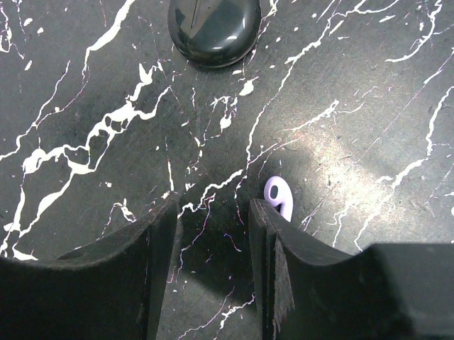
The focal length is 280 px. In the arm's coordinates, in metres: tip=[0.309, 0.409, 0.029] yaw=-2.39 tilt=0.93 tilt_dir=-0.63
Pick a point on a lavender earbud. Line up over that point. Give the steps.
Lavender earbud: at (277, 193)
Where the gripper would land: (216, 202)
Offset right in the picture ≈ 0.034 m
Offset up in the picture ≈ 0.005 m
Picture right, in the arm's axes = (cos(yaw), sin(yaw)) = (cos(-2.39), sin(-2.39)) = (-0.731, -0.683)
Picture up, in the arm's axes = (-sin(yaw), cos(yaw)) = (0.683, -0.731)
Move = offset right · picture right + offset up · picture up = 0.034 · (-0.731, -0.683) + 0.005 · (0.683, -0.731) = (-0.021, -0.027) m
Goal = tip + move = (0.309, 0.409) + (-0.021, -0.027) = (0.288, 0.382) m
Distance to move = √((-0.021)² + (-0.027)²) = 0.034 m
Lined up before the move (within 0.02 m)? 0.034 ≥ 0.02, so no
